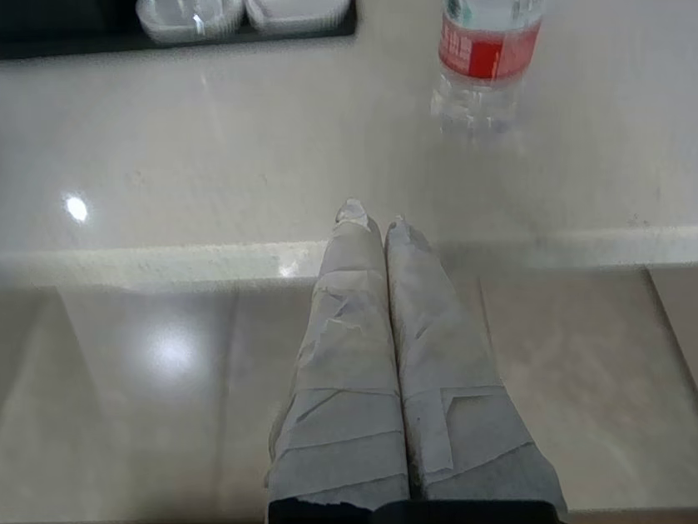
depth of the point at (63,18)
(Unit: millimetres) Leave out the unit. 474
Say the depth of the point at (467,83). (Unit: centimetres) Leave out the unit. 35.3
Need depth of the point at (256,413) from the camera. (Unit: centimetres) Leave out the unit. 118.7
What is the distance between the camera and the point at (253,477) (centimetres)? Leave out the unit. 110.7
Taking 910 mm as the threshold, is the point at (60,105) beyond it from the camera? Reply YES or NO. NO
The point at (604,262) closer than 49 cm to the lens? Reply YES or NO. YES
